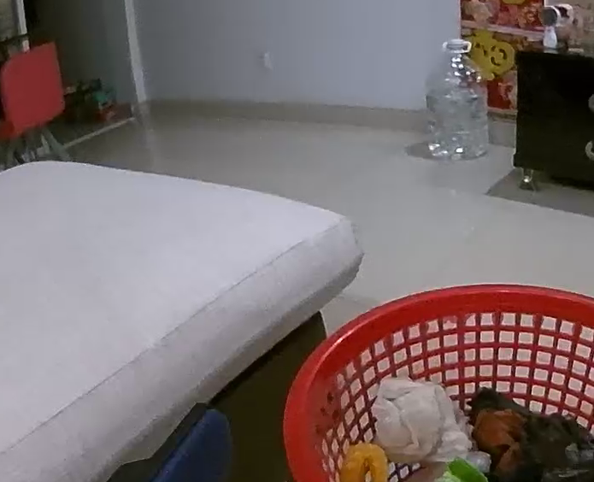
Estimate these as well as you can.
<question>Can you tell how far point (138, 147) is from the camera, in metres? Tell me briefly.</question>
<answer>About 2.77 m from the camera.</answer>
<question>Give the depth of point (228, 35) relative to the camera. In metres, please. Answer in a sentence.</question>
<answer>The depth is 2.80 m.</answer>
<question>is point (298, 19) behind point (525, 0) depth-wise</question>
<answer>Yes.</answer>
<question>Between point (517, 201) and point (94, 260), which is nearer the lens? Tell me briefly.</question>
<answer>point (94, 260)</answer>
